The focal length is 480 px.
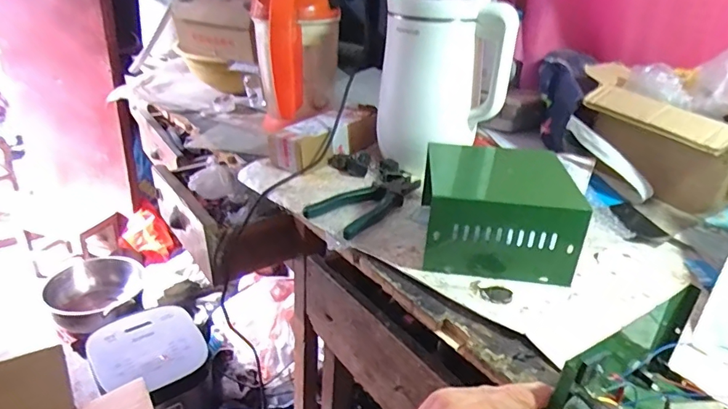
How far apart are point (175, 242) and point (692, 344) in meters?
1.540

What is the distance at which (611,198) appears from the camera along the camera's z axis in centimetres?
71.0

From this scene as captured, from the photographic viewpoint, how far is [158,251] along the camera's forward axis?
61.94 inches

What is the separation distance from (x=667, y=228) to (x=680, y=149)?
0.393ft

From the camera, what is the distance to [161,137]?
1068mm

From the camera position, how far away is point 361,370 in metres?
0.648

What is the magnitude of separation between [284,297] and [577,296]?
0.949m

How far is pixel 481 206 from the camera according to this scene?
51.6 centimetres

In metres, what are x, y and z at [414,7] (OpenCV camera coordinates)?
(0.075, -0.295, 0.715)

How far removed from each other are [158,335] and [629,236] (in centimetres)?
106.2

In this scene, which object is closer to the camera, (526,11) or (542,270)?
(542,270)

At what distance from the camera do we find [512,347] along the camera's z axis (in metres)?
0.462

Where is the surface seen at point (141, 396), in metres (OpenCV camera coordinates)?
(-0.397, 0.344, 0.855)

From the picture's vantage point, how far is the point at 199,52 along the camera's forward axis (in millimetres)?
1030

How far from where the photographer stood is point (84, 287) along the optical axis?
4.671 feet

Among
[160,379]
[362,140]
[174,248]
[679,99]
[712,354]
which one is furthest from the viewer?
[174,248]

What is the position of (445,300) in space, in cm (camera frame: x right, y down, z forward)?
(8.8, 10.3, 51.6)

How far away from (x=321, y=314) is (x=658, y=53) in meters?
0.697

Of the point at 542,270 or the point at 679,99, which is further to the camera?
the point at 679,99

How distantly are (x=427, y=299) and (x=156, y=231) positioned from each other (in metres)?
1.306

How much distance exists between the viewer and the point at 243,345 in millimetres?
1244

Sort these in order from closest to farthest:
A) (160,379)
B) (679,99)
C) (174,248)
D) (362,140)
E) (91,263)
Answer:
(679,99) → (362,140) → (160,379) → (91,263) → (174,248)

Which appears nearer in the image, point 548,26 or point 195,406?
point 548,26
